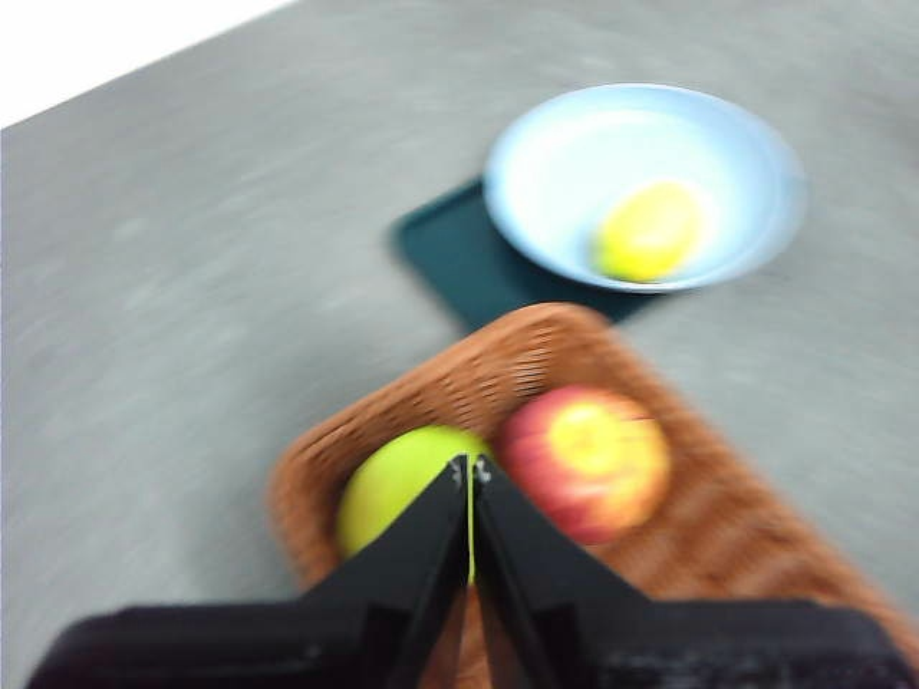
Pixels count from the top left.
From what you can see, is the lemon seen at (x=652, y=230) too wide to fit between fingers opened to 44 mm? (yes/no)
yes
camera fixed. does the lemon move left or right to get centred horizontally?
left
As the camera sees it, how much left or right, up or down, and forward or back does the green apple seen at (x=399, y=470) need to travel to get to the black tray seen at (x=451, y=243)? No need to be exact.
18 mm to the right, then 133 mm up, then 181 mm forward
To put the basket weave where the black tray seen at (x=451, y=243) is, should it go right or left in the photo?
left
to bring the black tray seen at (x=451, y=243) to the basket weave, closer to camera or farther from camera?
closer
